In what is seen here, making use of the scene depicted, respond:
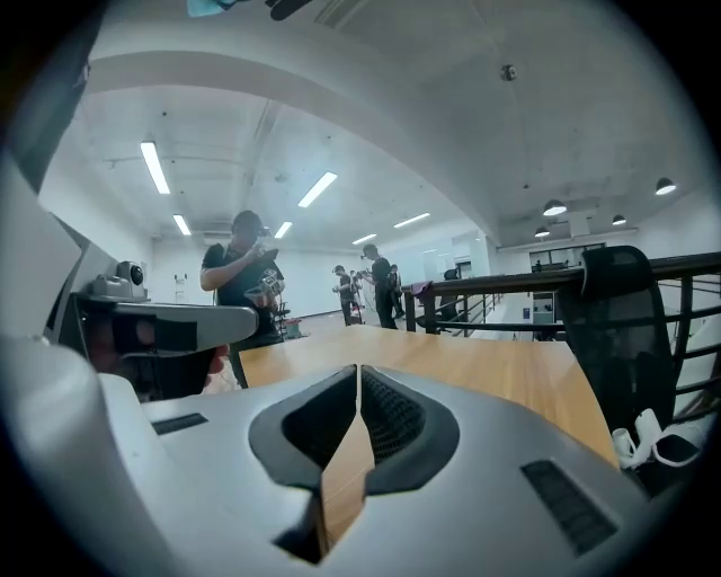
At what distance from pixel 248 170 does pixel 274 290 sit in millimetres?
3289

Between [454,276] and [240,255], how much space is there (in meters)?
2.523

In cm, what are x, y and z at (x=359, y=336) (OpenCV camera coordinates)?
(-0.2, 28.9, 95.8)

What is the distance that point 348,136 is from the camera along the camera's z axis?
247.0 centimetres

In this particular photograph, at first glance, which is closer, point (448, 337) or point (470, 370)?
point (470, 370)

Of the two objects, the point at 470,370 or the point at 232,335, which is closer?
the point at 232,335

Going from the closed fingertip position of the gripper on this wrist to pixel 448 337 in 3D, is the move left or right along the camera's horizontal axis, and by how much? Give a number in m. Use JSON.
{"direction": "right", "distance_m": 0.434}

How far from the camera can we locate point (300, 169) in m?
3.054

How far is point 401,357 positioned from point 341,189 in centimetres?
436.9

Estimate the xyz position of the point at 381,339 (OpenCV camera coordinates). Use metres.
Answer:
(0.109, 0.279, 0.861)

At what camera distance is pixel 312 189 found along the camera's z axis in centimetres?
276.8

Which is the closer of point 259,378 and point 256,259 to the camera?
point 259,378

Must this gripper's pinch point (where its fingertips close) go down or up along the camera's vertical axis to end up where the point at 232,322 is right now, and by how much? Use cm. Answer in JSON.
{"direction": "up", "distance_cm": 2.6}

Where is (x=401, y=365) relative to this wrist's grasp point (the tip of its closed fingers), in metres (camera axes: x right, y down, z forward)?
(0.149, 0.220, 0.439)

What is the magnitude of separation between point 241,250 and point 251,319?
118.1cm

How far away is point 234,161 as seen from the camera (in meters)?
2.212

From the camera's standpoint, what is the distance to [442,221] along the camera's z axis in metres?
4.998

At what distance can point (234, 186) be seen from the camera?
2923 mm

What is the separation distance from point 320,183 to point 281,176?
2.171 ft

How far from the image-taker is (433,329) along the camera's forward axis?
96.2 cm

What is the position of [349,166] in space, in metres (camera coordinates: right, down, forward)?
(-0.226, -2.584, 3.219)

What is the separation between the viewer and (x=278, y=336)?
114.9 centimetres

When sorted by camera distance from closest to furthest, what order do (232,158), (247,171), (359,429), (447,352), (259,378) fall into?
(359,429)
(259,378)
(447,352)
(232,158)
(247,171)

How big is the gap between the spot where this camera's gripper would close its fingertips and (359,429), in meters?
0.310

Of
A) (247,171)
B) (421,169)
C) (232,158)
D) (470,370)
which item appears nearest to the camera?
(470,370)

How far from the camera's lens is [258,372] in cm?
54.7

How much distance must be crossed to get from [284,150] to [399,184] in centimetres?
282.6
